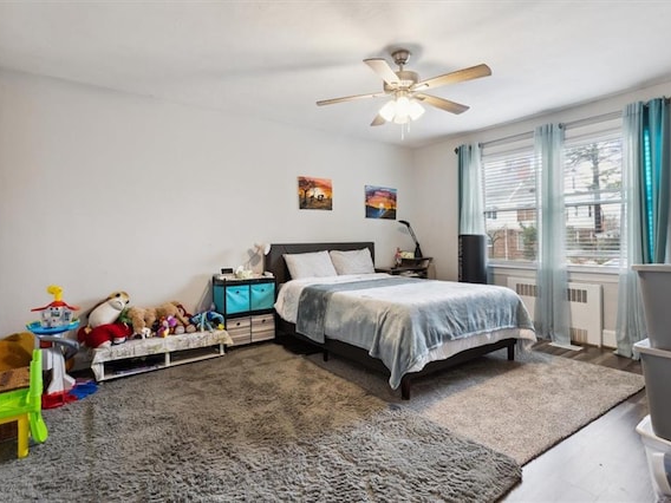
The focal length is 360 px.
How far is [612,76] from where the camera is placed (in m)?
3.16

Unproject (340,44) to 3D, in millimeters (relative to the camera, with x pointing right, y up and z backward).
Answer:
(39, 1492, -2566)

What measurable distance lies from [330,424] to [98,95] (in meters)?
3.45

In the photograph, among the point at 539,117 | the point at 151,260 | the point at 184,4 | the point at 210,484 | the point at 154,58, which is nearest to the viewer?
the point at 210,484

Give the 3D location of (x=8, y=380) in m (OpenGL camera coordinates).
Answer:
(-1.95, -0.77, -2.13)

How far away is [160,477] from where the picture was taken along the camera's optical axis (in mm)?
1693

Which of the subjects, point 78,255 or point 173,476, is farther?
point 78,255

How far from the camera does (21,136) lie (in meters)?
2.93

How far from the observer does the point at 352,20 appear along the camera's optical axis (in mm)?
2283

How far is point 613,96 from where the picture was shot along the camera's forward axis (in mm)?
3590

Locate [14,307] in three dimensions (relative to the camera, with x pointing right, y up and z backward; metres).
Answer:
(-2.62, -0.46, -2.90)

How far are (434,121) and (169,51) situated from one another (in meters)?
2.96

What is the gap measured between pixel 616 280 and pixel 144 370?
15.1ft

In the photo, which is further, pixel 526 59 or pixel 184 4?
pixel 526 59

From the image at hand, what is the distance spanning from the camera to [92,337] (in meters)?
2.91

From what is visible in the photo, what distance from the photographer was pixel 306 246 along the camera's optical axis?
4.52 m

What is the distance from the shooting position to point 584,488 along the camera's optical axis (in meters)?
1.61

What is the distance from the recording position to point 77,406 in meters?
2.44

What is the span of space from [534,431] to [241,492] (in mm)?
1643

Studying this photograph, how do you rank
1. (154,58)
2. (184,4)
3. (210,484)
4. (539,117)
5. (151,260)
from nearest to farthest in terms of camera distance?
1. (210,484)
2. (184,4)
3. (154,58)
4. (151,260)
5. (539,117)

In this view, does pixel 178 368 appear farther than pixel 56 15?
Yes

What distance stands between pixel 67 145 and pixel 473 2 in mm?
3369

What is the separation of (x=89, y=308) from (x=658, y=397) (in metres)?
3.81
